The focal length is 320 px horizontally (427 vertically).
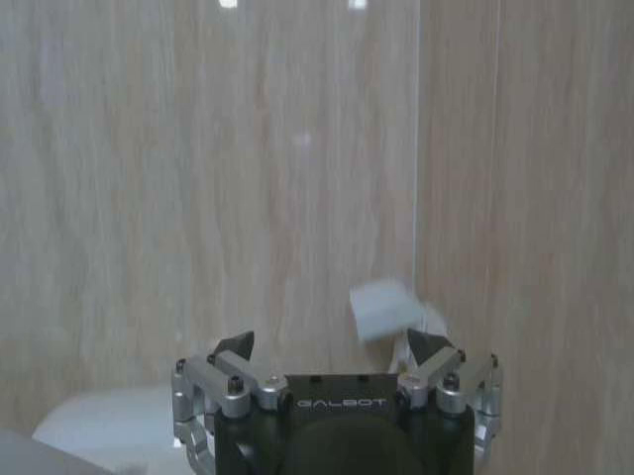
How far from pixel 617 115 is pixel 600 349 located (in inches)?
5.74

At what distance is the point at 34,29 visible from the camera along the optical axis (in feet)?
1.873

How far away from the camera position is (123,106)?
590 millimetres

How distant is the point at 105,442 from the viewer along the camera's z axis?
1.562 feet

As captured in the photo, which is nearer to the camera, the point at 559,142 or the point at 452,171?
the point at 559,142

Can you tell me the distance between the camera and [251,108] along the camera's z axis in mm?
606

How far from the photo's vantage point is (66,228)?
61.4 centimetres

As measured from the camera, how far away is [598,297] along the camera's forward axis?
0.891 ft

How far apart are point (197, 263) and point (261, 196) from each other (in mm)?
164

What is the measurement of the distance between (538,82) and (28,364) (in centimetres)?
93.3

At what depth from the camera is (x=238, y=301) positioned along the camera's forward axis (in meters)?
0.659

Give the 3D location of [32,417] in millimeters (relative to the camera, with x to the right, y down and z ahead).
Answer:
(-596, 266, 659)

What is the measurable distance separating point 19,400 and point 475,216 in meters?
0.902

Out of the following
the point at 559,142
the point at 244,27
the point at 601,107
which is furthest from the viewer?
the point at 244,27

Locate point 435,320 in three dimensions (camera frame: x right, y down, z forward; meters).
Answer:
(0.196, 0.095, 0.544)

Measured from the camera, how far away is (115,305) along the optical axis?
2.107 feet

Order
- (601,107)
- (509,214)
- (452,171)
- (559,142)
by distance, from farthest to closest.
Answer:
1. (452,171)
2. (509,214)
3. (559,142)
4. (601,107)

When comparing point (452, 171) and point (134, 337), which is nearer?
point (452, 171)

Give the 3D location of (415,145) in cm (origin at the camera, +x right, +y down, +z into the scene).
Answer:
(19.1, -15.0, 64.1)

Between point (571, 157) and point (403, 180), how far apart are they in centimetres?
35.9

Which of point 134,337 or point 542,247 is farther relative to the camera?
point 134,337

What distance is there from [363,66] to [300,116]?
0.140m

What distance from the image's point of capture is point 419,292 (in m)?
0.648
